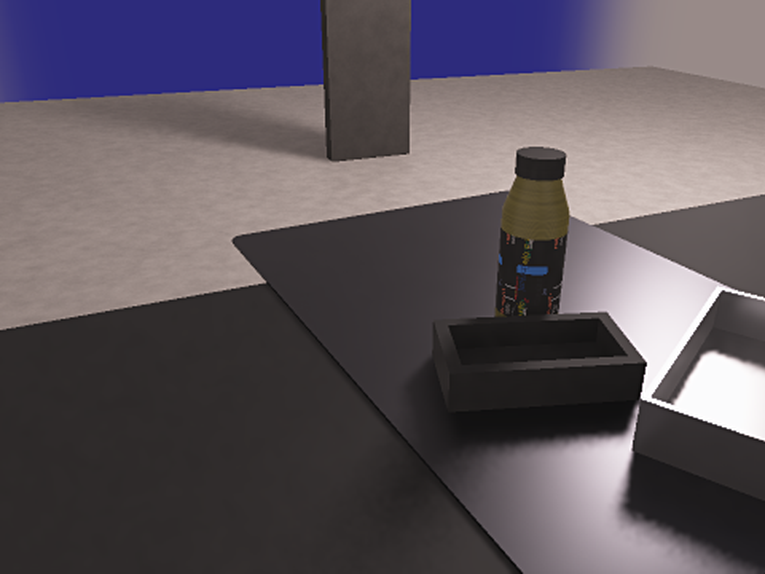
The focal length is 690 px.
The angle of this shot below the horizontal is 25 degrees.
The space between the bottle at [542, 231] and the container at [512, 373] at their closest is 0.9 cm.
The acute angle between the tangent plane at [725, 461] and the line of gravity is 0 degrees.
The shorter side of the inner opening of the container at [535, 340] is 4.5 cm.
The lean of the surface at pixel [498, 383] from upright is 0 degrees.
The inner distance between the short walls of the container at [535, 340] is 9.5 cm.
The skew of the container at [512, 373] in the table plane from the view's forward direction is 86 degrees.
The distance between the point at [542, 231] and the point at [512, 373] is 9.4 cm.
